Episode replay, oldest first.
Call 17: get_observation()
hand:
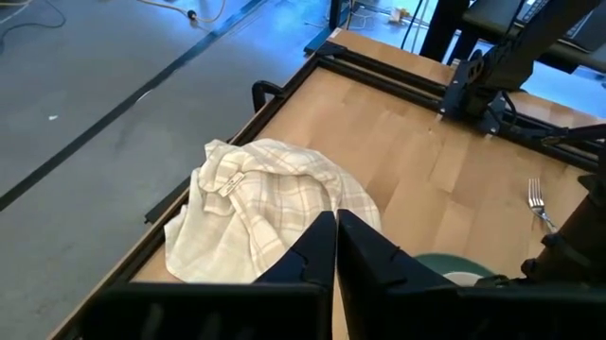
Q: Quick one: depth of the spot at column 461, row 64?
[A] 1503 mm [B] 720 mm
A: B
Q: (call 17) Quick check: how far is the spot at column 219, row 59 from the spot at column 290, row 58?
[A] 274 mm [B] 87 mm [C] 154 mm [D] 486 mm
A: D
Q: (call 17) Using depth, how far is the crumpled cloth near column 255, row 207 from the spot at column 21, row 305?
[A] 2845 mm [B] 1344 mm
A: B
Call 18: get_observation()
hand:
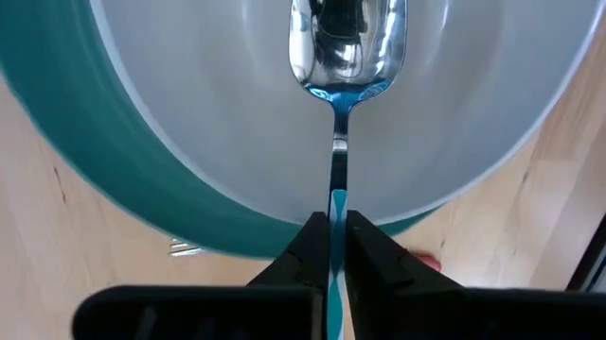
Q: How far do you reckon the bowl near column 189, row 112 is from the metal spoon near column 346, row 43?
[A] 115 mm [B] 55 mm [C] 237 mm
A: B
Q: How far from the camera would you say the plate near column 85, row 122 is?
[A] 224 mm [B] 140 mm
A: B
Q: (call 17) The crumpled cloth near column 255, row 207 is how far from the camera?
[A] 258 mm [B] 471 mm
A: B
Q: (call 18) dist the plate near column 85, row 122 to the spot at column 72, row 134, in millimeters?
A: 7 mm
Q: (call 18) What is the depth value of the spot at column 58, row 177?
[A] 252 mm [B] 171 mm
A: B
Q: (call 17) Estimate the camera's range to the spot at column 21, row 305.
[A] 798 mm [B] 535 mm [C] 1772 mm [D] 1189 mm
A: D
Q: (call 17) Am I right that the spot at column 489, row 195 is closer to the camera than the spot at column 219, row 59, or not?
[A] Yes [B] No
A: A
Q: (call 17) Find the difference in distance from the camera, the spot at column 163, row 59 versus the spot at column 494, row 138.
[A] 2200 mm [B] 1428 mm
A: B
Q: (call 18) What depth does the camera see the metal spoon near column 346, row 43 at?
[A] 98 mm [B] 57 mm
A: A
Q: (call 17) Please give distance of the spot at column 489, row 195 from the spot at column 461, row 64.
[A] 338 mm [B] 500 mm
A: A
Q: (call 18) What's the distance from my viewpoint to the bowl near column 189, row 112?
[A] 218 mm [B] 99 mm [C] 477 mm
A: B
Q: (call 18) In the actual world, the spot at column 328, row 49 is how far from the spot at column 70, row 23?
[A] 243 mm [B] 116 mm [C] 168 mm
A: B
